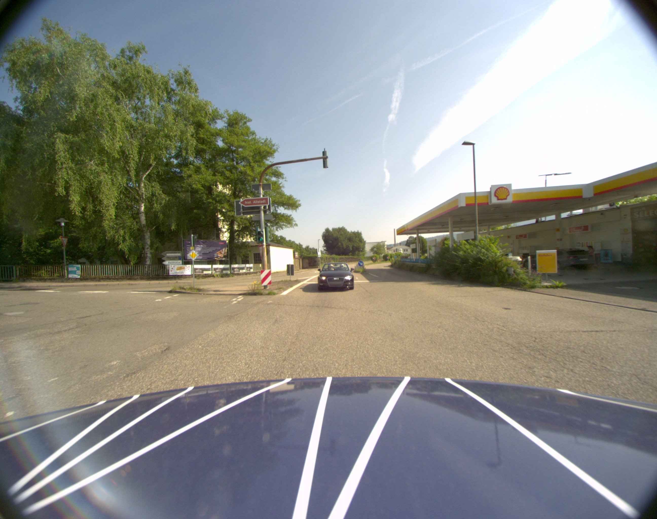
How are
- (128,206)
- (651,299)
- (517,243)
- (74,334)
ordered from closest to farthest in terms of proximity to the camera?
(74,334)
(651,299)
(128,206)
(517,243)

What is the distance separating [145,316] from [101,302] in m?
3.89

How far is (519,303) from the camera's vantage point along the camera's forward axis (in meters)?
8.03

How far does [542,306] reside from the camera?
7568mm

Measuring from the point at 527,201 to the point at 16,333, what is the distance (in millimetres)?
22306

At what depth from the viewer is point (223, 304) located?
9060 mm

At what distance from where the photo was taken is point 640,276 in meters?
12.8

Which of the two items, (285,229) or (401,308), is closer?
(401,308)

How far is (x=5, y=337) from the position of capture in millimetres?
5241

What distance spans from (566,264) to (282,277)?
21.9 meters

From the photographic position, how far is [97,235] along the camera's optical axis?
16032 mm

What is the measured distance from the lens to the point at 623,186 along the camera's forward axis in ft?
40.2

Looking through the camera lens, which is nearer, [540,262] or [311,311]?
[311,311]

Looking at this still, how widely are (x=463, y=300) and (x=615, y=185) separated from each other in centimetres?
1245

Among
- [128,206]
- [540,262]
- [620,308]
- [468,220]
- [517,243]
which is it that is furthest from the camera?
[517,243]

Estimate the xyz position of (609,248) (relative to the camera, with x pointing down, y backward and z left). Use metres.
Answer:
(-0.93, -16.07, -19.48)

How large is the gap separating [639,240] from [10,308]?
106 ft

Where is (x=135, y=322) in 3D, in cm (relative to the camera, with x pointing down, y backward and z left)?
(171, -649, 547)

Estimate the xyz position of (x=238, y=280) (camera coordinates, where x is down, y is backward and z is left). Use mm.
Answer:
(1517, -18707, 7402)

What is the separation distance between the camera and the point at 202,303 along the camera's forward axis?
30.3 feet

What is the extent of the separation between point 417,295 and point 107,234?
19357 mm

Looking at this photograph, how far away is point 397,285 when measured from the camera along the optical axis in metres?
14.0

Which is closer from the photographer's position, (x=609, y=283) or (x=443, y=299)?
(x=443, y=299)
